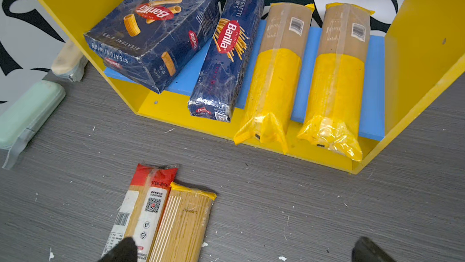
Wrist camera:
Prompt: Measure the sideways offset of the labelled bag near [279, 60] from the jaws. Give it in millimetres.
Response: right by 54

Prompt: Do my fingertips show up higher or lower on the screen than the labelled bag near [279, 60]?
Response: lower

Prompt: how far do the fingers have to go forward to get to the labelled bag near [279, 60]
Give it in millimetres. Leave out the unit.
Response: 282

